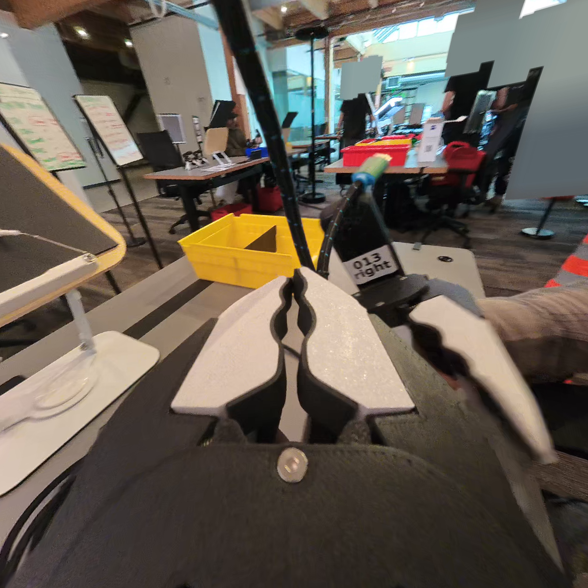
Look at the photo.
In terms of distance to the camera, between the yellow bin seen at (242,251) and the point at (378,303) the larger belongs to the yellow bin seen at (242,251).
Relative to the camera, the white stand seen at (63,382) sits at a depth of 36.8 centimeters.
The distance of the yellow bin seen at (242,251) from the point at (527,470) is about 49.7 centimeters.
